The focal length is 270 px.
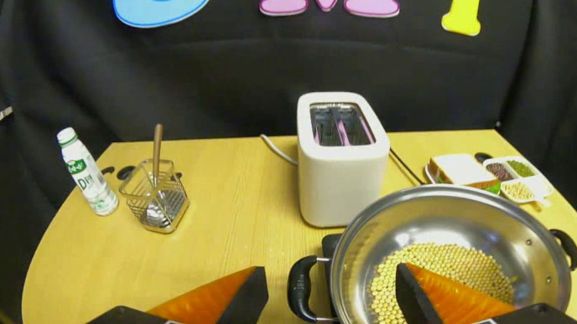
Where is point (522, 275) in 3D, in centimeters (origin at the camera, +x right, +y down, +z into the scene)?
(27.3, 16.7, 20.4)

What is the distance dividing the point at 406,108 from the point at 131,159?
0.812 m

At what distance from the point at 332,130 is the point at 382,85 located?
407mm

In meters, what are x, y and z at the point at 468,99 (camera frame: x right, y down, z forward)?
(0.594, -0.237, 0.726)

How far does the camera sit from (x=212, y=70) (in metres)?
0.660

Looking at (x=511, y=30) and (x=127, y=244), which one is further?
(x=511, y=30)

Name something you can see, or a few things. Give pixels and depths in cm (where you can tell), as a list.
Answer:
- pot (448, 259): 26.9 cm
- toaster (340, 161): 32.3 cm
- wire basket (157, 197)
- bottle (86, 171)
- table (214, 235): 41.9 cm

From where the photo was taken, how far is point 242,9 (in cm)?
55.8

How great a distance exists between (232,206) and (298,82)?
41.6 centimetres

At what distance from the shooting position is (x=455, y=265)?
0.259m

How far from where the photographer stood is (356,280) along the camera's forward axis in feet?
0.833

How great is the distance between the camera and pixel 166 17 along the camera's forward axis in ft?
1.795

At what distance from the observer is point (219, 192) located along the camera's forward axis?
513mm

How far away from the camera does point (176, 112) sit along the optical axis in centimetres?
73.0

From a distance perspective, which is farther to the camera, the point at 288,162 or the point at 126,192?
the point at 288,162

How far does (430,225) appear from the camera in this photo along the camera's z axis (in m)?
0.301

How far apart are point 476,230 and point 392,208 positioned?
0.434 ft
